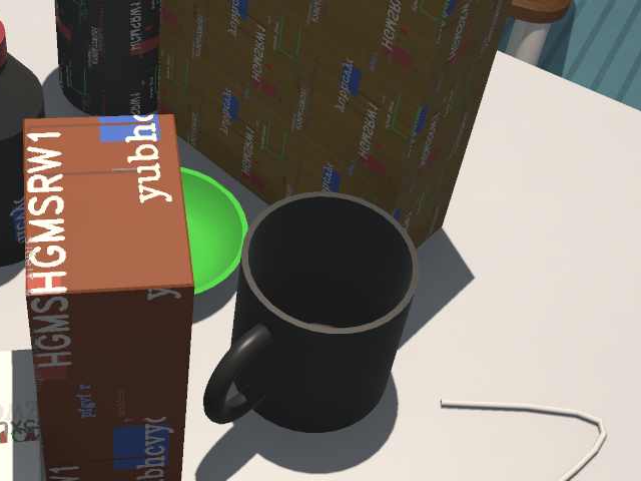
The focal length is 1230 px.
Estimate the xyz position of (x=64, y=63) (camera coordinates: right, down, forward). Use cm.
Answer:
(-14.3, -9.9, 68.5)

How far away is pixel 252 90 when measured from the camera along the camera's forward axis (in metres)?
0.631

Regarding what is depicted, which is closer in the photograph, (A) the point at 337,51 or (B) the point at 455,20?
(B) the point at 455,20

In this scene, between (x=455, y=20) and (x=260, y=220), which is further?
(x=260, y=220)

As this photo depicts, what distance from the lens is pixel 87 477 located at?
1.774ft

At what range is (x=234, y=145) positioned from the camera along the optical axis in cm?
67.1

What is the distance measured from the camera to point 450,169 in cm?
63.8

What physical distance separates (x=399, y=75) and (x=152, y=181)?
137mm

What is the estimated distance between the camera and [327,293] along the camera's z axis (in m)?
0.636

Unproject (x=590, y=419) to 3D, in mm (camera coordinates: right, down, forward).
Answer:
(135, 89, 617)

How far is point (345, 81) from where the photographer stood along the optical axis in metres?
0.577

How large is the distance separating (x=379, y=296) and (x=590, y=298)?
0.130 m

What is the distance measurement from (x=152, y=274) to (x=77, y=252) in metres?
0.029

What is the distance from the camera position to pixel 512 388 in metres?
0.626

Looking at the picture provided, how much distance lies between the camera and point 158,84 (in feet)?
2.262

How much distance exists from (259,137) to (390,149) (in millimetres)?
95
